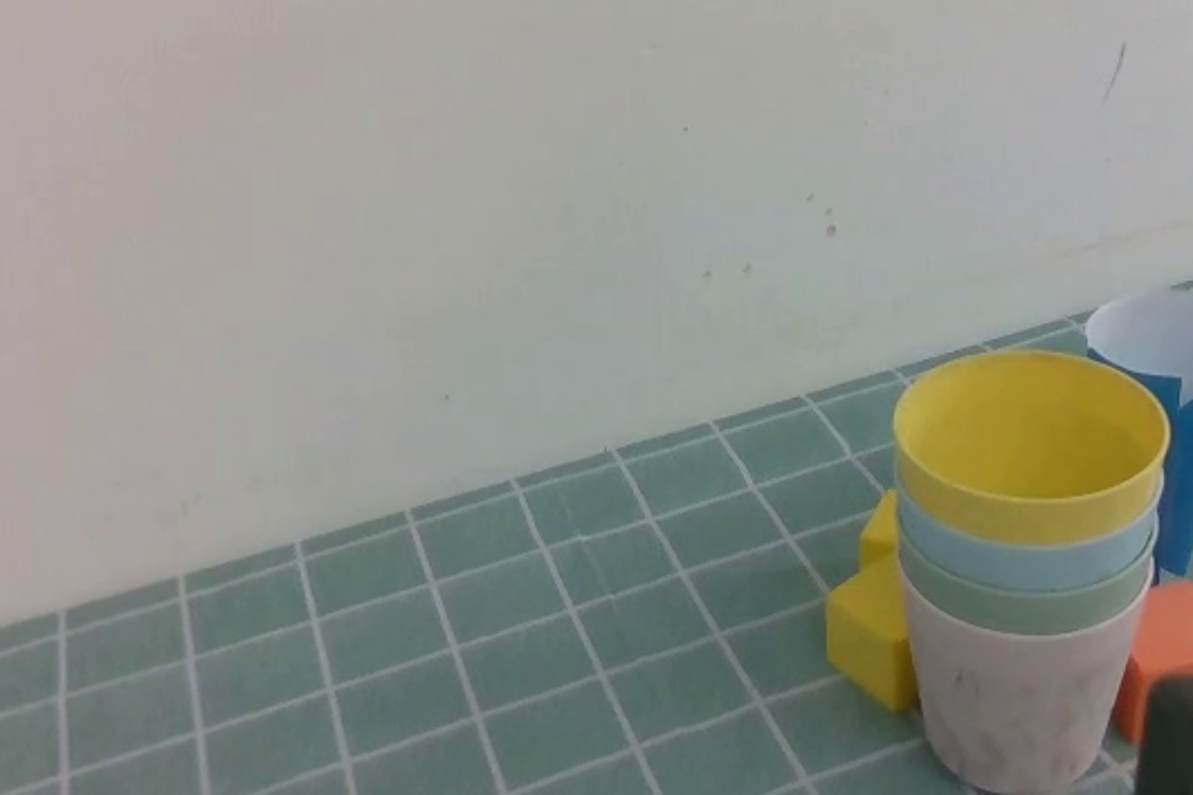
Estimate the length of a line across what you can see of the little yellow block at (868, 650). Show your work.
Real size ≈ 4.7 cm
Opposite edges: (858, 576), (876, 700)
Apparent size = √((876 − 858)² + (700 − 576)²) = 125 px
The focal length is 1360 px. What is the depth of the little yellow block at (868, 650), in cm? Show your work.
Depth = focal length × real size ÷ apparent size = 1360 × 4.7 ÷ 125 = 51.1 cm
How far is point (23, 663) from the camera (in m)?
0.57
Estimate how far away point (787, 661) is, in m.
0.54
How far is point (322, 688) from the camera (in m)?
0.55
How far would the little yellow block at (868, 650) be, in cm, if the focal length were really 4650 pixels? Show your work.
Depth = focal length × real size ÷ apparent size = 4650 × 4.7 ÷ 125 = 174.8 cm
